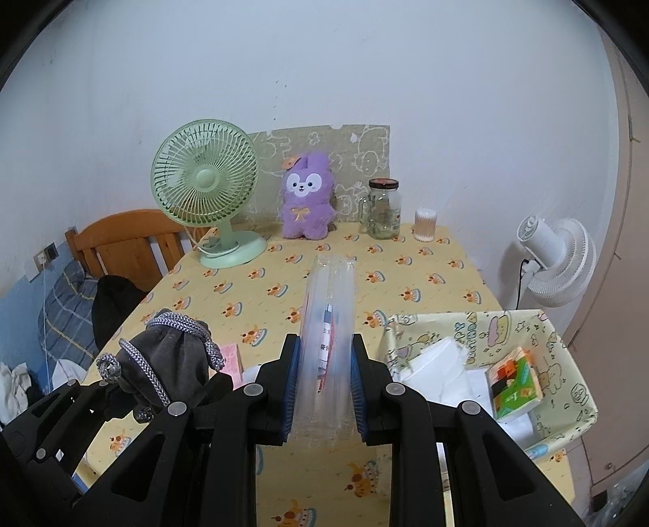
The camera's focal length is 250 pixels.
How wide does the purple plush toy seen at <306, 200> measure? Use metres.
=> Approx. 0.124 m
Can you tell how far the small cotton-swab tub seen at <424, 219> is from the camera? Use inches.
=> Approx. 22.0 in
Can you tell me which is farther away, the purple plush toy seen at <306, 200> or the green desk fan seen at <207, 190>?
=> The purple plush toy
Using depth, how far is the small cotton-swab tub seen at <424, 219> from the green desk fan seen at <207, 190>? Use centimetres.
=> Approx. 48.4 cm
